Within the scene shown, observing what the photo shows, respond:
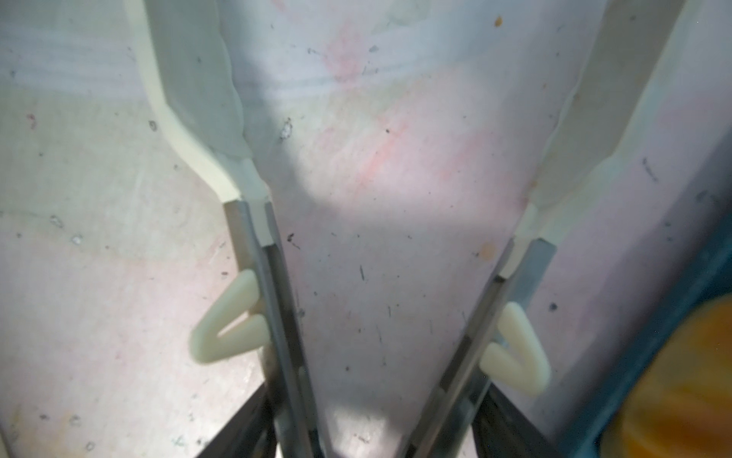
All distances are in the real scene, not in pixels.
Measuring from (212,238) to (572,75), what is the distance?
14.0cm

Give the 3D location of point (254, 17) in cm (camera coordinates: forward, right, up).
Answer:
(8.9, -4.1, 7.2)

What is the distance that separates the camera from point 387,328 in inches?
3.78

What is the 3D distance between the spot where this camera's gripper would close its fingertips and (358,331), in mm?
19

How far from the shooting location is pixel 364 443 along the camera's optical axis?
0.098 meters

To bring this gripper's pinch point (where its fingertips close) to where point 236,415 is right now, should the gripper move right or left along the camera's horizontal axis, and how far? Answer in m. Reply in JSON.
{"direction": "left", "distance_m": 0.037}

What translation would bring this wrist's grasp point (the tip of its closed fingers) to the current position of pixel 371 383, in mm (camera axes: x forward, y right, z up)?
(3, 1, 0)

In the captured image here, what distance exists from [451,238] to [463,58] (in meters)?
0.060

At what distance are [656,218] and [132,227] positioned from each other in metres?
0.191

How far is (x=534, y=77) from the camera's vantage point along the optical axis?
0.302 ft

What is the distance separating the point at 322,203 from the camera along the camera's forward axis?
93 millimetres

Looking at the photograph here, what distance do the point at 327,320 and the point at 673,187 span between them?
0.135 metres

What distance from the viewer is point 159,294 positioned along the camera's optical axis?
3.70 inches

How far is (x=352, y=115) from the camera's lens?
0.301 feet

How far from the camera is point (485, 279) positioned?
95 millimetres

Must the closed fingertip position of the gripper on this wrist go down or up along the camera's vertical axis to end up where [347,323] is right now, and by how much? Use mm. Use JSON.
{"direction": "up", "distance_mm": 22}

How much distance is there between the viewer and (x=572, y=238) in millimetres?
95

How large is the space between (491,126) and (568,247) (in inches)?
1.99

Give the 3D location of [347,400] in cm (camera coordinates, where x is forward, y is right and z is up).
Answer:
(9.7, -1.0, -5.6)

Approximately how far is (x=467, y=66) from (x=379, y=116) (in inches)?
1.38

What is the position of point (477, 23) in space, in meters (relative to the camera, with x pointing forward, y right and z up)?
(0.091, 0.037, 0.071)

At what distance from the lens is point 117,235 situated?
93 mm
